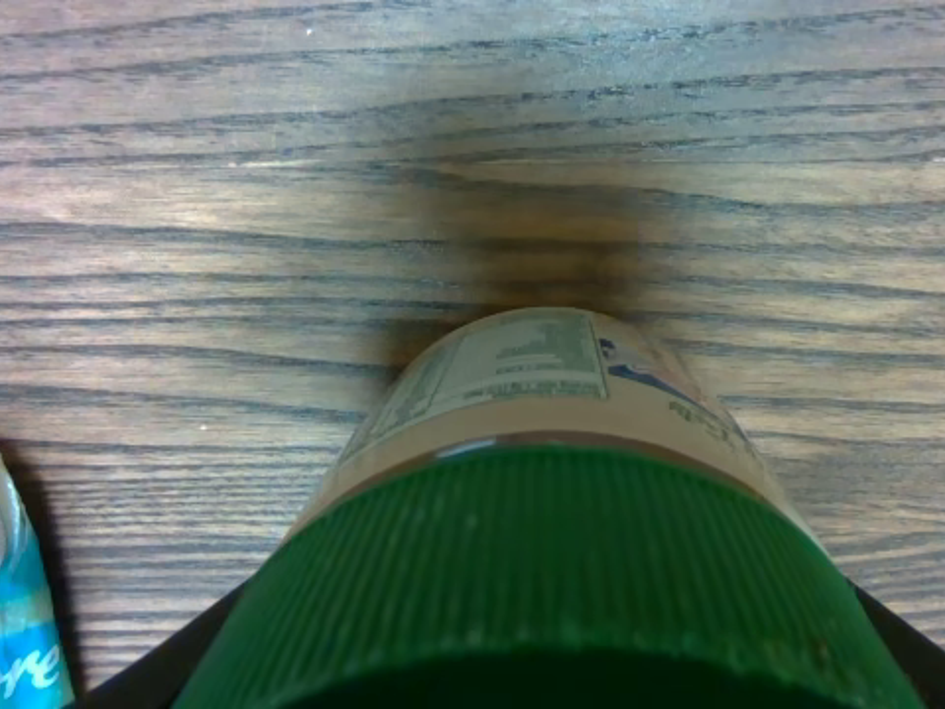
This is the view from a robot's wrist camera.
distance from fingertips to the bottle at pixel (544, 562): 5 cm
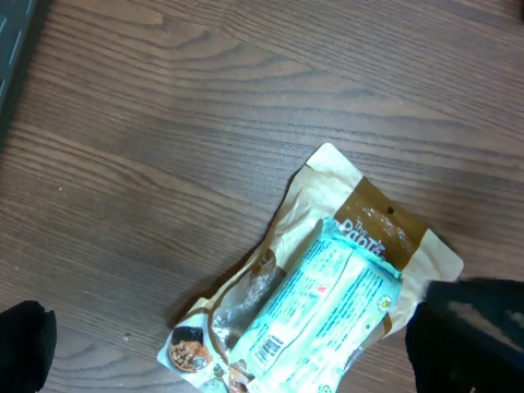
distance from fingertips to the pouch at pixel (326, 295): 18 cm
